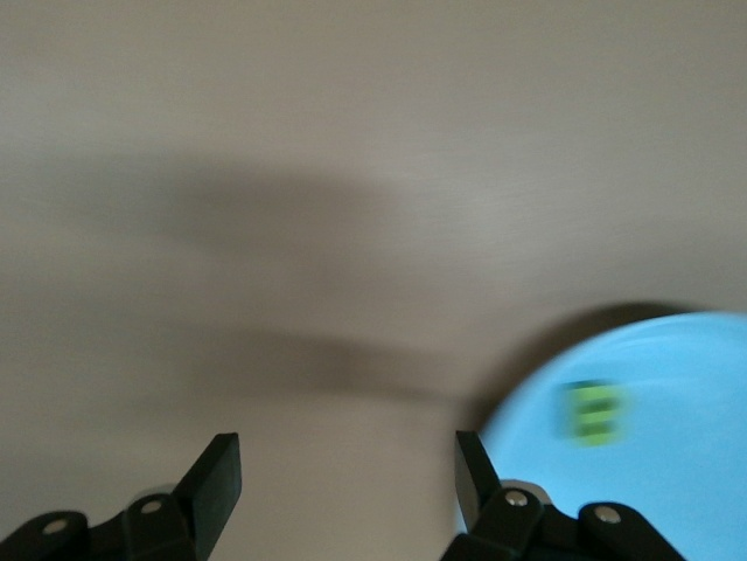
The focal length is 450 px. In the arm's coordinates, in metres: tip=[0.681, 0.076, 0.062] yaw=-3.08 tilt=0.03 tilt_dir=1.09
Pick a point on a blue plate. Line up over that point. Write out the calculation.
Blue plate: pixel (654, 466)
Going straight down, the gripper lands at: (355, 384)
Offset right in the image: about 0.151 m
Offset up in the image: about -0.045 m
Image right, in the arm's axes = (cos(yaw), sin(yaw)) = (cos(-3.08), sin(-3.08)) = (-0.998, -0.062)
Image up, in the arm's axes = (-sin(yaw), cos(yaw)) = (0.062, -0.998)
Move = offset right * image right + offset up * image up = 0.151 * (-0.998, -0.062) + (-0.045) * (0.062, -0.998) = (-0.153, 0.036) m
Goal = tip + move = (0.681, 0.076) + (-0.153, 0.036) = (0.528, 0.112) m
Distance to move = sqrt((-0.153)^2 + 0.036^2) = 0.157 m
Lined up to begin with (within 0.02 m)? 0.157 >= 0.02, so no
